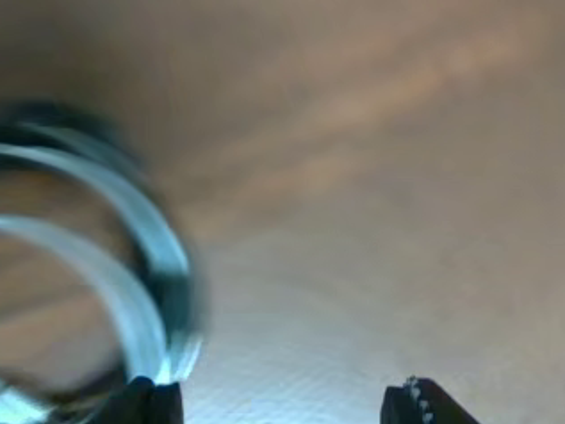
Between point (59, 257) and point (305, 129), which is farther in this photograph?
point (305, 129)

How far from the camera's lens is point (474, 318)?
0.784 feet

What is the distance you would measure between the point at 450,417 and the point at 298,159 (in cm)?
15.9

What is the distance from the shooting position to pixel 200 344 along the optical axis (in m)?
0.214

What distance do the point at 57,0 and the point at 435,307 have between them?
7.40 inches

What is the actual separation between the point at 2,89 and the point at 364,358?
168 mm

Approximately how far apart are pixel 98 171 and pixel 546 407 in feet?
0.673

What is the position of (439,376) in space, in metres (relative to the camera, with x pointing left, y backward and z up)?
(-0.063, -0.234, -0.067)

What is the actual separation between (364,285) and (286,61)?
0.310 ft

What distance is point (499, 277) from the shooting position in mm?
243

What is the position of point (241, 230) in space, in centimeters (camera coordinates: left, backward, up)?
(1.6, -22.1, -0.7)

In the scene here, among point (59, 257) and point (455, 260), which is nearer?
point (59, 257)

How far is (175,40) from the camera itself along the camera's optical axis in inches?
8.71

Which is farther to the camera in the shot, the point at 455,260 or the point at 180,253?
the point at 455,260

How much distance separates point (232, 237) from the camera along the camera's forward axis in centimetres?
22.0

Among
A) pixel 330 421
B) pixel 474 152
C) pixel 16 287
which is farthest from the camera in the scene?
pixel 474 152

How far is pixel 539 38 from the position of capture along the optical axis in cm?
25.6

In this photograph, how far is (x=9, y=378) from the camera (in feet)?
0.655

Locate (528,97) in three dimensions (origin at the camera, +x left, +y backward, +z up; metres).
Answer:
(-0.108, -0.253, 0.051)

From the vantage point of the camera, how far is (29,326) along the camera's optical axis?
0.663ft

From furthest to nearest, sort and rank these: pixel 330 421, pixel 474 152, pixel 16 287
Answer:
pixel 474 152
pixel 330 421
pixel 16 287

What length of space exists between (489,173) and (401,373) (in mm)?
91

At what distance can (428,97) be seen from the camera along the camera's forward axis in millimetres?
242
